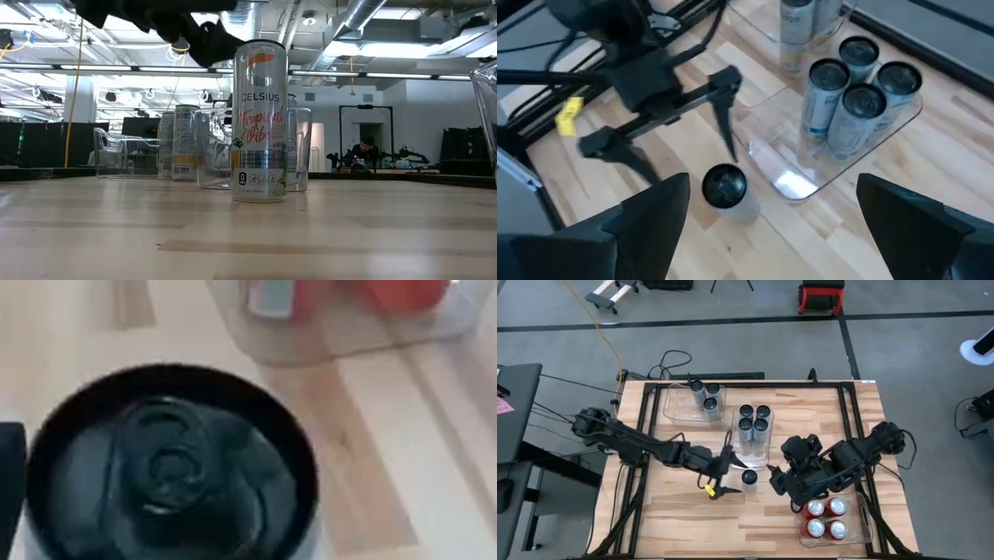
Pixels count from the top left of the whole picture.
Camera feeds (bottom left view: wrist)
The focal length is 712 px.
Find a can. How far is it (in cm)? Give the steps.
Pixel: (169, 519)
Endpoints: (27, 544), (318, 544)
Size in pixels = 318 − 27 = 291 px
Actual size ≈ 5.3 cm
Depth = focal length × actual size ÷ size in pixels = 712 × 5.3 ÷ 291 = 13.0 cm
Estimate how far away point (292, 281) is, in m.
0.351
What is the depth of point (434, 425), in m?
0.351
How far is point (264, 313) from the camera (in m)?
0.368
